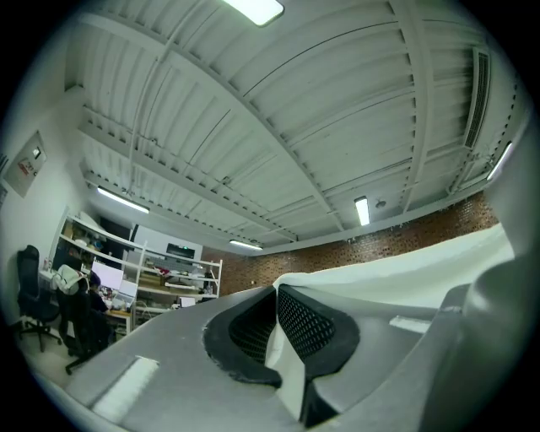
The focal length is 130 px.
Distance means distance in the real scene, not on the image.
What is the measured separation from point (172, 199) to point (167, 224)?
3.499 feet

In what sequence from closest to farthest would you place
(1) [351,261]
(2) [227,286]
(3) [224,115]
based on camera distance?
(3) [224,115] < (1) [351,261] < (2) [227,286]

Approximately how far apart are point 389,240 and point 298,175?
287.3 cm

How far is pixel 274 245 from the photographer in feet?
15.383

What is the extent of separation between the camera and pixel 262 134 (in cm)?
108.1

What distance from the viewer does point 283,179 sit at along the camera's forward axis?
6.199 feet

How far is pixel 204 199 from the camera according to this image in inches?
78.84

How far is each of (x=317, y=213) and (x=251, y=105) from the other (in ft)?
7.925

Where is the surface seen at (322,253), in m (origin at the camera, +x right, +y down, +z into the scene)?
(1.400, 1.013, 3.431)

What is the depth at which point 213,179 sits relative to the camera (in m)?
1.850

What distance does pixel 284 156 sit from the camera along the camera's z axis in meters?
1.305

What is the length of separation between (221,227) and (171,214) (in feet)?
4.549

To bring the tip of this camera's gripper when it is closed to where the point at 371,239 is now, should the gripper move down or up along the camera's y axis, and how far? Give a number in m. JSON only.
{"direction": "down", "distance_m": 0.482}

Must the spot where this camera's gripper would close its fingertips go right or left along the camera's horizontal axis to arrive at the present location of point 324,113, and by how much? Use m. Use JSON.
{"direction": "right", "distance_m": 0.503}

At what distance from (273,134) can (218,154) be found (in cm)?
78.8

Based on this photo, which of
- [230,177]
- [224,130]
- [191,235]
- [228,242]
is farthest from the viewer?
[228,242]

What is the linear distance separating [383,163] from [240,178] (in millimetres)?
2204

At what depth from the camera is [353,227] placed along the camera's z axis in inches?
125.17

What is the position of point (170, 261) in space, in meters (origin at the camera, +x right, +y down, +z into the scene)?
(-3.114, 1.322, 3.100)

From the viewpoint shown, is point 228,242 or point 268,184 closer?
point 268,184

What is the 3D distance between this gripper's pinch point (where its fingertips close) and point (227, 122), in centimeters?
152.9

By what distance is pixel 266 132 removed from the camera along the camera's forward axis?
1.055 m

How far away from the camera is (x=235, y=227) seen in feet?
11.621

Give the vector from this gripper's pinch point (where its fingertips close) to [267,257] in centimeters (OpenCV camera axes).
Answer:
(-21.6, 140.5, 443.7)

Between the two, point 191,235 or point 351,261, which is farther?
point 191,235

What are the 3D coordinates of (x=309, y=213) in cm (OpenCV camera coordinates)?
(81.7, -9.7, 285.4)

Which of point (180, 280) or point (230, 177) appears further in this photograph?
point (180, 280)
